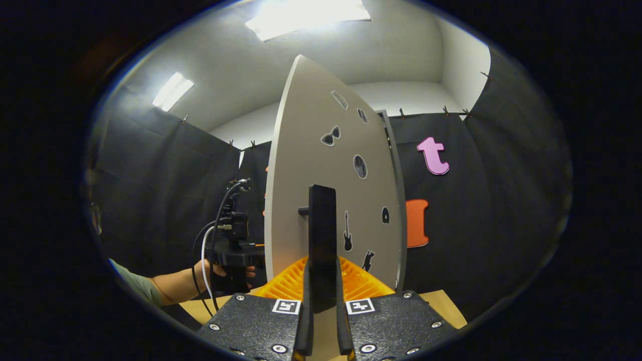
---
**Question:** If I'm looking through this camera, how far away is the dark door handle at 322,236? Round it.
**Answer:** 15 centimeters.

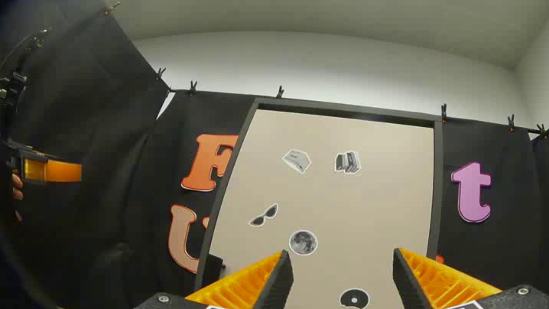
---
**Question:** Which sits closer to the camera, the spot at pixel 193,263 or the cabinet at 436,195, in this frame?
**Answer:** The nearer one is the cabinet at 436,195.

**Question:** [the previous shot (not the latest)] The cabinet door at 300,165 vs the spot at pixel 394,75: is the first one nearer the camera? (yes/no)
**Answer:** Yes

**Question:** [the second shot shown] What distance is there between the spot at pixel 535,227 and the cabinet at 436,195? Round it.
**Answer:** Around 78 centimeters.

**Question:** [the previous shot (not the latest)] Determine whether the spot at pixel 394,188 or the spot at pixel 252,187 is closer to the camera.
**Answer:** The spot at pixel 394,188 is closer to the camera.

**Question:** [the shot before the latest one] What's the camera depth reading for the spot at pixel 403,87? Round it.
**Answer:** Close to 162 centimeters.

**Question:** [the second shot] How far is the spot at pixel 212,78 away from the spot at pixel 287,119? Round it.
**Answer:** It comes to 173 centimeters.

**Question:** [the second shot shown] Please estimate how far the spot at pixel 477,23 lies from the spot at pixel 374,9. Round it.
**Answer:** About 90 centimeters apart.

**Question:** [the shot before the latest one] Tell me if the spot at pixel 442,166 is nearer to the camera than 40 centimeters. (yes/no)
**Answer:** No

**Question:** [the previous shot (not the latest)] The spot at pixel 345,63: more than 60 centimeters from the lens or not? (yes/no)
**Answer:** Yes

